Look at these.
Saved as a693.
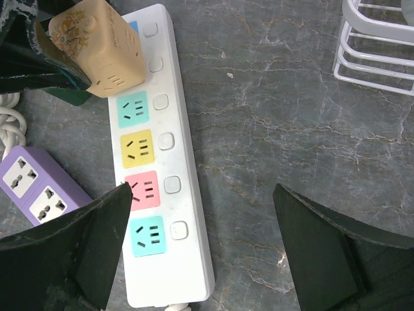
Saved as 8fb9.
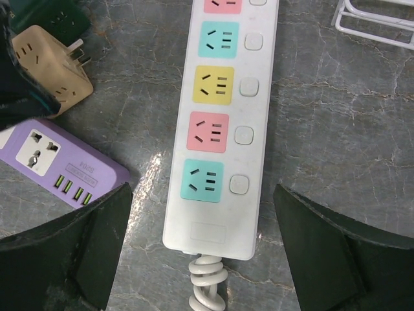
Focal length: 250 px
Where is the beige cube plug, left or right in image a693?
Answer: left
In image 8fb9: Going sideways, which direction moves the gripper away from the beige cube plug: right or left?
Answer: right
